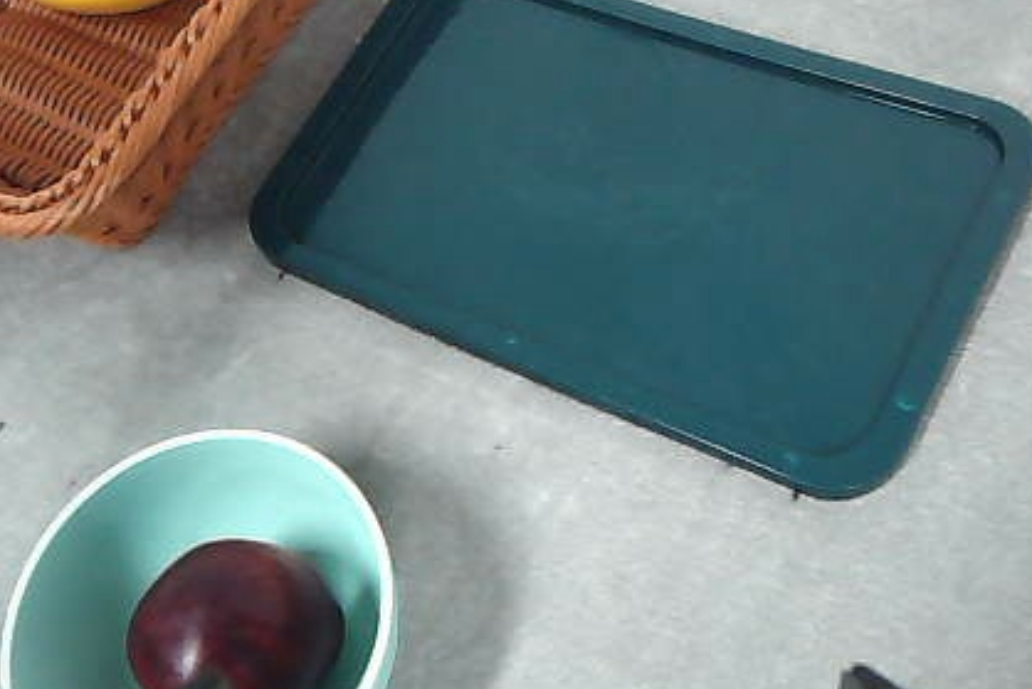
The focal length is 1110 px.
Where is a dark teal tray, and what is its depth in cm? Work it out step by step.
Pixel: (650, 208)
Edges: (344, 65), (971, 327)
Span in pixels = √((971 - 344)² + (327 - 65)²) = 680 px
True span ≈ 27.1 cm
Distance from the camera = focal length · true span / span in pixels = 1110 · 27.1 / 680 = 44.2 cm
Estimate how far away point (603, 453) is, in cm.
38.3
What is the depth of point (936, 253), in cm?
38.5
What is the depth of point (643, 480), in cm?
37.6
